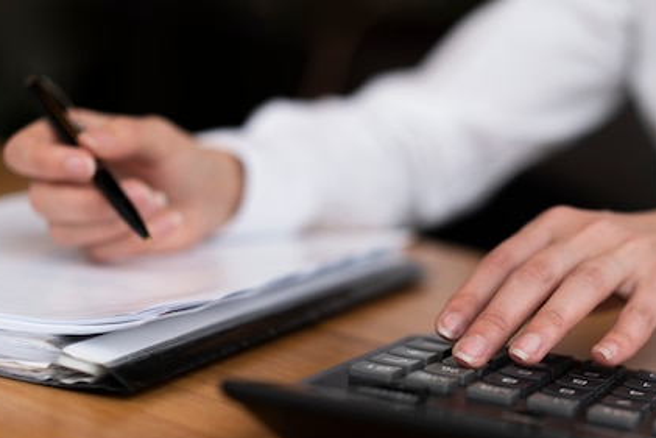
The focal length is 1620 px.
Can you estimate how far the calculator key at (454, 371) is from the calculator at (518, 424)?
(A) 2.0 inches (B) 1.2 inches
(A)
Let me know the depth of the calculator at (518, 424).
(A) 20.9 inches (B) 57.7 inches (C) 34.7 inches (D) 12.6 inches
(A)
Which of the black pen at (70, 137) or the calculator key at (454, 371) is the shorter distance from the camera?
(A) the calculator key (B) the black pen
(A)
